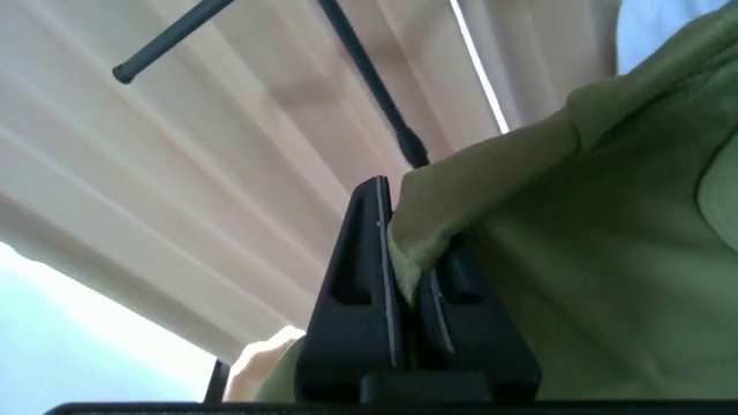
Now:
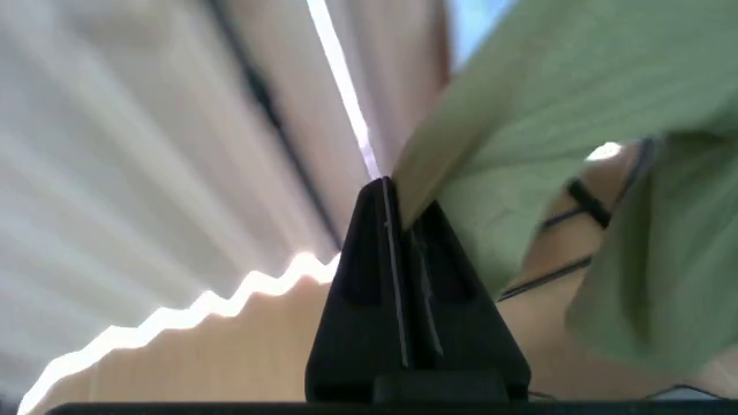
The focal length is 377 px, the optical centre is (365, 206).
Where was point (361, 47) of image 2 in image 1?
[519, 83]
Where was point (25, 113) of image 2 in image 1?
[243, 160]
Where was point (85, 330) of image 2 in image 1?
[273, 320]
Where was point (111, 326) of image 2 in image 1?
[291, 320]
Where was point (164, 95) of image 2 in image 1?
[336, 140]
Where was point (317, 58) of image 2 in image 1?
[472, 98]
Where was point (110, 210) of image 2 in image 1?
[294, 230]
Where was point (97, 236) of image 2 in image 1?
[284, 250]
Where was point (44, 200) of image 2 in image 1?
[251, 221]
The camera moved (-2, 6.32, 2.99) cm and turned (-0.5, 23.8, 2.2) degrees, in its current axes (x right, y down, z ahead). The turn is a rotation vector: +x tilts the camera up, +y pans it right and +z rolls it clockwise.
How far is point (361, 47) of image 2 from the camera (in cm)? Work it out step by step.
Same point in image 1: (519, 83)
Lens distortion: small
With the camera's turn undone = (519, 83) rotated by (0.5, -23.8, -2.2) degrees = (350, 86)
Shift in y = 86 - 47 = 39 px
Pixels from centre = 86 - 206 = -120 px
Depth = (focal length · move down - pixels from centre · move ahead) / shift = (377 · 6.32 - (-120) · 2.99) / 39 = (2382.64 - (-358.8)) / 39 = 2741.44 / 39 = 70.3 cm
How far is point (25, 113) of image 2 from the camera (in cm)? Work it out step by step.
Same point in image 1: (243, 160)
Lens distortion: small
With the camera's turn undone = (243, 160) rotated by (0.5, -23.8, -2.2) degrees = (26, 153)
Shift in y = 153 - 113 = 40 px
Pixels from centre = 153 - 206 = -53 px
Depth = (focal length · move down - pixels from centre · move ahead) / shift = (377 · 6.32 - (-53) · 2.99) / 40 = (2382.64 - (-158.47)) / 40 = 2541.11 / 40 = 63.5 cm
